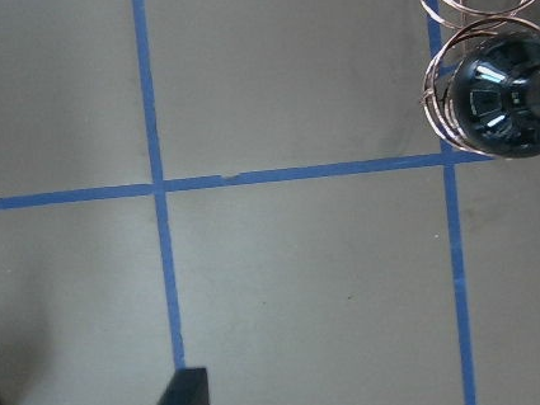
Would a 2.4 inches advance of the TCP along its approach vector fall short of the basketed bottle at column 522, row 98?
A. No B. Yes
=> B
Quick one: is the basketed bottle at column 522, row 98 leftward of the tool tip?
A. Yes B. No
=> B
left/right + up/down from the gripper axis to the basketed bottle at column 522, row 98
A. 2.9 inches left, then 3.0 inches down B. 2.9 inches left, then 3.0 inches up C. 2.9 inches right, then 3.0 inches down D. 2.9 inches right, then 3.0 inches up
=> D
